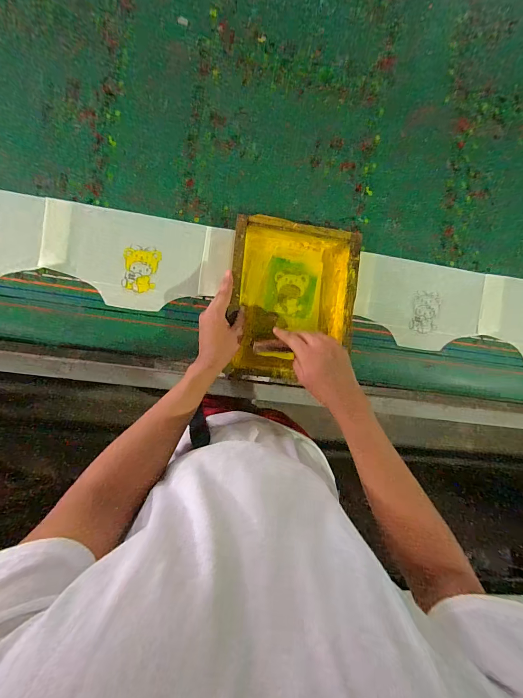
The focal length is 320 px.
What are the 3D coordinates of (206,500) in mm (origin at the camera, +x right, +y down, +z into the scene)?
(-56, 155, 330)

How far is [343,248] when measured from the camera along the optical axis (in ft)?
2.15

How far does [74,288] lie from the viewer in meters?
0.62

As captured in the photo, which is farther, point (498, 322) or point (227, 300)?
point (498, 322)

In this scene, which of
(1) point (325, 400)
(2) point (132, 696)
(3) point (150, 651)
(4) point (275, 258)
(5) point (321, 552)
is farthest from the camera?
(4) point (275, 258)

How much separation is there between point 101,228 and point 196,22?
0.45 m

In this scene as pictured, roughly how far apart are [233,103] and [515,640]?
35.33 inches

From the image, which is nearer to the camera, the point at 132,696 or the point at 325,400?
the point at 132,696

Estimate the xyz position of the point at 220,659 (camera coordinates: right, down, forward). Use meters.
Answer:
(-0.024, 0.181, 0.189)

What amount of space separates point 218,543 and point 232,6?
909 mm

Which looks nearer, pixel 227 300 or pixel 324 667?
pixel 324 667

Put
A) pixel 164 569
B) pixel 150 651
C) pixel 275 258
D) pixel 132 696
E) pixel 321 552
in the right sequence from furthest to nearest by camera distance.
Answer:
pixel 275 258 → pixel 321 552 → pixel 164 569 → pixel 150 651 → pixel 132 696

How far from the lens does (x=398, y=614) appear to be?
241mm

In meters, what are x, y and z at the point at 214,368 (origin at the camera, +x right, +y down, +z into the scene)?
(-0.081, 0.033, 0.560)

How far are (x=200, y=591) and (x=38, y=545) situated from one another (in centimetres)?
16.6

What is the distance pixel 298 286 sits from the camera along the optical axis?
2.143 ft

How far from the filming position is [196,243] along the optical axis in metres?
0.64

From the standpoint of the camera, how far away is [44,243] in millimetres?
607

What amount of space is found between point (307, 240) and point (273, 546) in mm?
536

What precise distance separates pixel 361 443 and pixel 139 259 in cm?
51.4

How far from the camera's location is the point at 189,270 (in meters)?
0.63

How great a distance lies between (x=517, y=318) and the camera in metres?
0.74

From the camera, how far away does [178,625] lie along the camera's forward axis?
201mm
